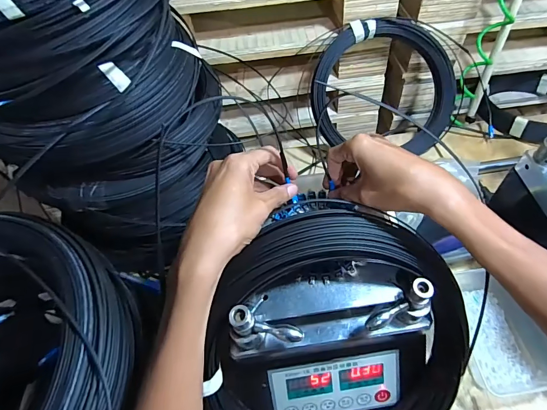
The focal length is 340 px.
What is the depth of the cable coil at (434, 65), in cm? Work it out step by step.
Opposite edges: (310, 86), (456, 86)
Physical size ≈ 32.4 cm
Size in the image = 456 - 310 = 146 px
Distance from the camera = focal length × physical size / size in the image = 340 × 32.4 / 146 = 75.5 cm
